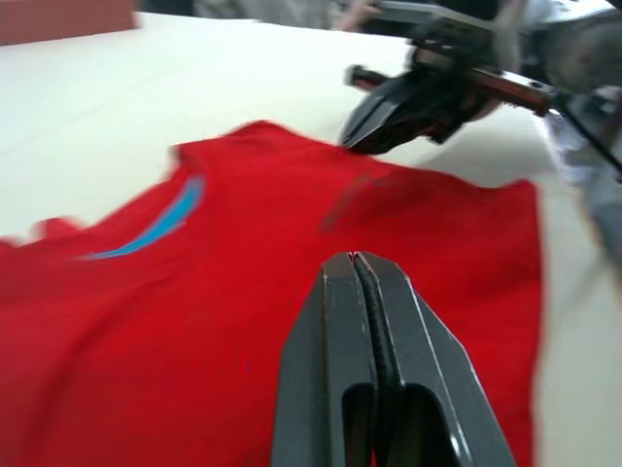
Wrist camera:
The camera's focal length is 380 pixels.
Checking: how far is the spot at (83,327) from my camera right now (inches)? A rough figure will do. 5
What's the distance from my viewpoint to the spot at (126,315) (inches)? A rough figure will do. 6
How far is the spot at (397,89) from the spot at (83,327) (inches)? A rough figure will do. 7
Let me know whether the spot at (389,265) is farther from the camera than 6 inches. no
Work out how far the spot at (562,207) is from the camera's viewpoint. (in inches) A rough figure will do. 10
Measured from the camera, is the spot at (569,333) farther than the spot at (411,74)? no
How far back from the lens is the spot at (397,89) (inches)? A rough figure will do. 8
